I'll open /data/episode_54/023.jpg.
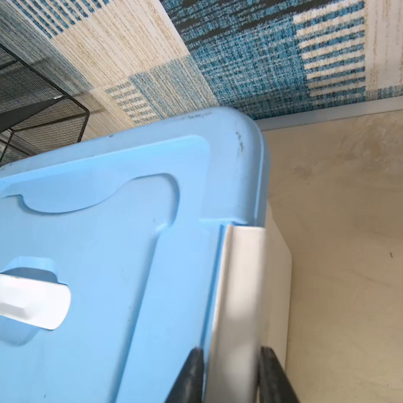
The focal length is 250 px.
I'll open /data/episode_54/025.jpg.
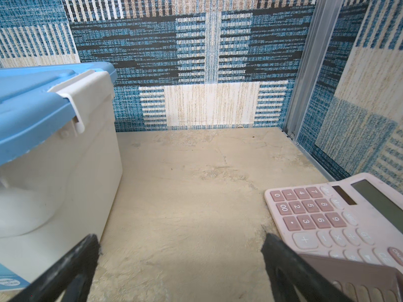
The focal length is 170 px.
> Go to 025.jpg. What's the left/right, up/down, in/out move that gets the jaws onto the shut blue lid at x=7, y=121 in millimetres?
Looks like 90 millimetres left, 60 millimetres up and 25 millimetres forward.
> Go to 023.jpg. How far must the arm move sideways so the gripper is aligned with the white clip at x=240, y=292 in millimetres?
Roughly 4 millimetres right for the white clip at x=240, y=292.
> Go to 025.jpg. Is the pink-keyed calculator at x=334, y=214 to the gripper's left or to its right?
The pink-keyed calculator at x=334, y=214? right.
